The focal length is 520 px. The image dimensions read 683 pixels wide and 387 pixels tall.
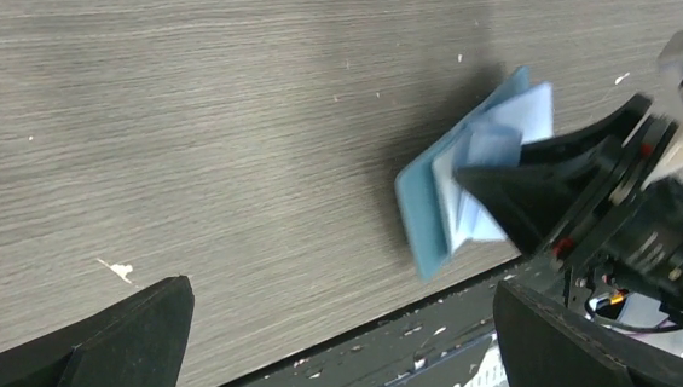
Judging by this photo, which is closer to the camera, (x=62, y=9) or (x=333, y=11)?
(x=62, y=9)

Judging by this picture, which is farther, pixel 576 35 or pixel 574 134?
pixel 576 35

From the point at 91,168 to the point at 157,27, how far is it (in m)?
0.081

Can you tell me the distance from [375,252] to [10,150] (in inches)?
9.50

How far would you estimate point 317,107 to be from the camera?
0.338 m

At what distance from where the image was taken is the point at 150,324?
0.118 meters

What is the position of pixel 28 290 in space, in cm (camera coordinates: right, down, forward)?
(-16.1, 5.0, 26.7)

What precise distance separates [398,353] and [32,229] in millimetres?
290

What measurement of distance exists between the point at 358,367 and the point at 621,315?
1.366 feet

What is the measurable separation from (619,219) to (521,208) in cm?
6.5

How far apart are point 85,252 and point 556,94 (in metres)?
0.403

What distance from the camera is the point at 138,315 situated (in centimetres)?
11.1

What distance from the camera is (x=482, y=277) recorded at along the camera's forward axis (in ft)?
1.568

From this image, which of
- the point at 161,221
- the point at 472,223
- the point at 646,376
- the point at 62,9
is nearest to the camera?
the point at 646,376

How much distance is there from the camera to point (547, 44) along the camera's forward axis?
17.74 inches

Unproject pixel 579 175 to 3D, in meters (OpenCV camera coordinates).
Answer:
(0.136, -0.010, 0.296)

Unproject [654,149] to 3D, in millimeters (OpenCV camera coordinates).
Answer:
(168, -24, 278)

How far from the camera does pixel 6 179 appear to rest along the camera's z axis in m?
0.252

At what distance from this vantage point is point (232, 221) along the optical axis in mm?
323

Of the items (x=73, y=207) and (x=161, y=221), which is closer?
(x=73, y=207)

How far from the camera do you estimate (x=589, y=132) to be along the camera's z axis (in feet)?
1.069

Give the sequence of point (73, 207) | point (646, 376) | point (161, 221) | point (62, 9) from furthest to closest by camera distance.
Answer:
point (161, 221) → point (73, 207) → point (62, 9) → point (646, 376)

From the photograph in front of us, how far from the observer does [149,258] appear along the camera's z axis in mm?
298
